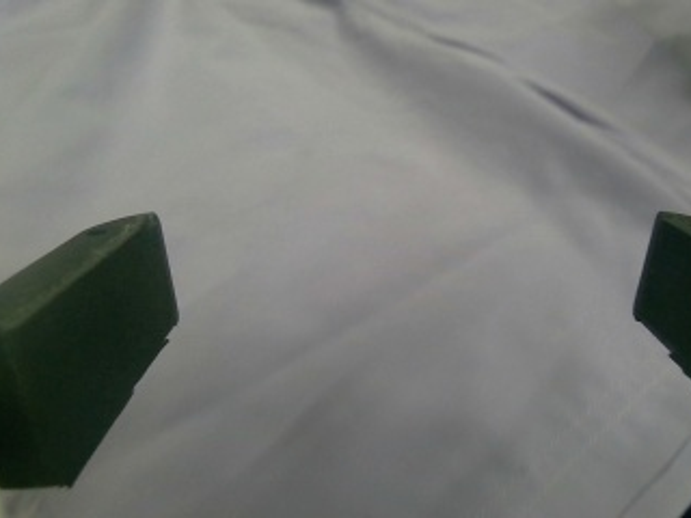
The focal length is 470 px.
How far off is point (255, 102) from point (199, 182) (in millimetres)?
51

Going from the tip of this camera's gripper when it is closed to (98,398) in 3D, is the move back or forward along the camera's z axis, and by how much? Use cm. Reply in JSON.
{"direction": "back", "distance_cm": 3.9}

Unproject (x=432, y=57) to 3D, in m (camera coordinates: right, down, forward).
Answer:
(0.044, -0.101, 0.231)

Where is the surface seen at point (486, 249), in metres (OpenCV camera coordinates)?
(0.049, -0.003, 0.159)

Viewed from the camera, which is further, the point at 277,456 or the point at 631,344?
the point at 631,344

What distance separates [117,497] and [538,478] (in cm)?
10.1

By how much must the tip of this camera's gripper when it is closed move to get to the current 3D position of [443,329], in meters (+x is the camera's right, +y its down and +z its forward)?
(0.016, 0.026, 0.033)

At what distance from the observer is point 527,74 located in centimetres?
22.5

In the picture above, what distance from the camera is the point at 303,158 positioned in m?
0.18

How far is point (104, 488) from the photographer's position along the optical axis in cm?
11.3

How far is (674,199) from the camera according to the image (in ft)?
0.57

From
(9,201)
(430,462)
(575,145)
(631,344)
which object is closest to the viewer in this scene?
(430,462)

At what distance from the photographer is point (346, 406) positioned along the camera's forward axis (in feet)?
0.41

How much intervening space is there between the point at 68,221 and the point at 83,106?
64 millimetres

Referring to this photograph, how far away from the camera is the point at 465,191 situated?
17.5 centimetres

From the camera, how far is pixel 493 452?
118mm

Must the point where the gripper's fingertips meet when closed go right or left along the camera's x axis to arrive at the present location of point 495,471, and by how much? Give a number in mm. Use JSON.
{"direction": "right", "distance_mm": 25}

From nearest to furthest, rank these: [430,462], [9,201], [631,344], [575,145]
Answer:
[430,462] → [631,344] → [9,201] → [575,145]

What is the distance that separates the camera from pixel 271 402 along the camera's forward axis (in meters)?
0.12

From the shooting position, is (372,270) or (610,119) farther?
(610,119)

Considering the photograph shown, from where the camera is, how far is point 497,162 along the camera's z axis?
0.608 ft

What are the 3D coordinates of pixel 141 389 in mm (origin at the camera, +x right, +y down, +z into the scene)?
(-54, 35, 128)

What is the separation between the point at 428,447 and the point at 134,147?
0.499ft

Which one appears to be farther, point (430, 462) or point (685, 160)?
point (685, 160)

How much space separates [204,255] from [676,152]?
0.652ft

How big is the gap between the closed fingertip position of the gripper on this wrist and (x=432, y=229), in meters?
0.06

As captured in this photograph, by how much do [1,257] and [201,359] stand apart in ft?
0.25
